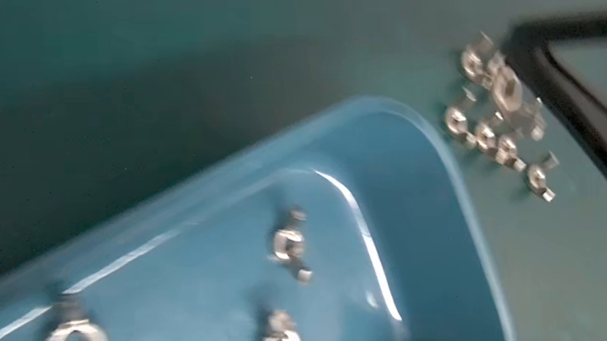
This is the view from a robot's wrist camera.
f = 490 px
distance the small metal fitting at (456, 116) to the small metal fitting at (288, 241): 0.15 m.
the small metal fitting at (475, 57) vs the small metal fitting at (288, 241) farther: The small metal fitting at (475, 57).
